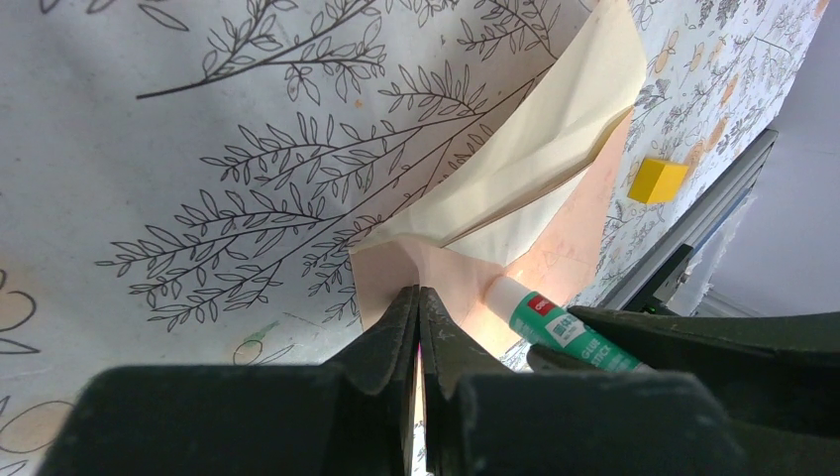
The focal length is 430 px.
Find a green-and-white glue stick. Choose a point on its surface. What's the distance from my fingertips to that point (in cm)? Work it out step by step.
Where the fingertips would meet: at (415, 296), depth: about 14.9 cm
Green-and-white glue stick: at (538, 319), depth: about 16.8 cm
Ahead = object depth - fingertip depth = 16.8 - 14.9 = 1.9 cm
Right of the fingertips: about 4.8 cm
Down from the fingertips: about 1.2 cm
Total distance = sqrt(ahead^2 + right^2 + down^2) = sqrt(1.9^2 + 4.8^2 + 1.2^2) = 5.3 cm
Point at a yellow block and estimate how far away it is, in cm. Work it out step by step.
Position in the image: (660, 176)
Opposite edges: (648, 203), (667, 161)
Apparent span = sqrt((667 - 648)^2 + (203 - 161)^2) = 46 px
Real span: about 2.6 cm
Depth = focal length * real span / apparent span = 430 * 2.6 / 46 = 24.3 cm
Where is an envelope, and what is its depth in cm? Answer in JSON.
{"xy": [508, 220], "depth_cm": 16.8}
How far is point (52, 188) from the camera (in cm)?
7.1
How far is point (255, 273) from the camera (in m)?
0.105
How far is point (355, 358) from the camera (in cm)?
8.4
